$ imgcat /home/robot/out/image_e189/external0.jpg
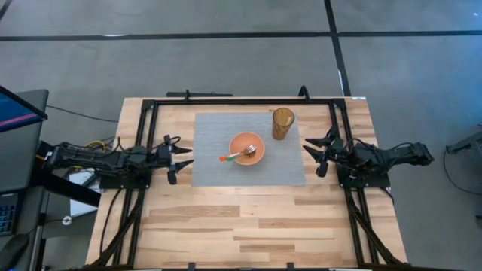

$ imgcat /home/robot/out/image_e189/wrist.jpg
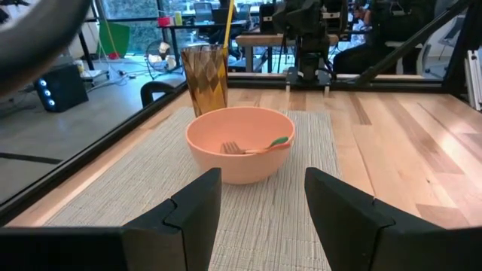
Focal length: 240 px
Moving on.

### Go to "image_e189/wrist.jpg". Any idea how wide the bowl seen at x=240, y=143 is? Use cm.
12.5 centimetres.

